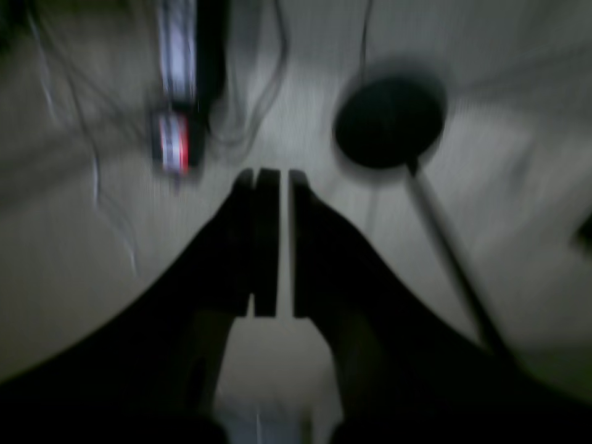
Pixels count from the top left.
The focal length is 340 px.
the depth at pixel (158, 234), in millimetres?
339
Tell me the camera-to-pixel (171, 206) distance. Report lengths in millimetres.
320
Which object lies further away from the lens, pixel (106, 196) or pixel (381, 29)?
pixel (106, 196)
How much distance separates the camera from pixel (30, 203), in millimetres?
320
